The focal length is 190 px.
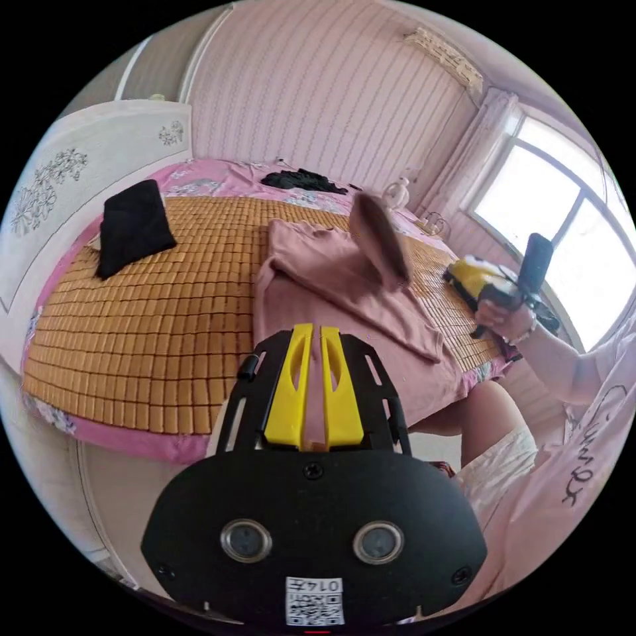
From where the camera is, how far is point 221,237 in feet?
1.884

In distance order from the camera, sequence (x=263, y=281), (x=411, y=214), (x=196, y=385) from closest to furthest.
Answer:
(x=196, y=385)
(x=263, y=281)
(x=411, y=214)

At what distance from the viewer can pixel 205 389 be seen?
298mm

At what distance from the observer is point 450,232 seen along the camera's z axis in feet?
7.062

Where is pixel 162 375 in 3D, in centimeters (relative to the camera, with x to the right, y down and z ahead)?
(-30.9, 10.1, 28.1)

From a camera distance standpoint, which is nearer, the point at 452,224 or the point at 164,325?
the point at 164,325

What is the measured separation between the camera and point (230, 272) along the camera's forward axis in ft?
1.587

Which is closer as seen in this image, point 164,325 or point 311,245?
point 164,325

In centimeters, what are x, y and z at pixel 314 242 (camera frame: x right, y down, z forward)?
(-2.1, -32.6, 70.3)

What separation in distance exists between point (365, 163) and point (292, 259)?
237.3 cm

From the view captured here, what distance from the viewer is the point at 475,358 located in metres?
0.642

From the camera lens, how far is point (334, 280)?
576 millimetres

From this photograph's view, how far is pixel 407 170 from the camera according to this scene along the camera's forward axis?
1.940 meters

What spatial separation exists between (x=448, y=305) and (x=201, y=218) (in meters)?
1.229

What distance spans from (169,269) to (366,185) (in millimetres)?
2685

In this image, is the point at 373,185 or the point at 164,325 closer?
the point at 164,325

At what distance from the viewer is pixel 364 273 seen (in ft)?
2.181

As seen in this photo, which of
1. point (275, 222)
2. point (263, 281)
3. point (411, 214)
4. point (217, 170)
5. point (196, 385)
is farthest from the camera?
point (411, 214)

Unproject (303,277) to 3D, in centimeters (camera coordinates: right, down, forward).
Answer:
(-4.7, -13.5, 51.8)

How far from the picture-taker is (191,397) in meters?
0.281

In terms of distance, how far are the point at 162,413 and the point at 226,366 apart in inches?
6.29

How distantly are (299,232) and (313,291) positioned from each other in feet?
1.124

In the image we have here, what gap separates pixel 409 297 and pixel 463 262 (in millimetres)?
730
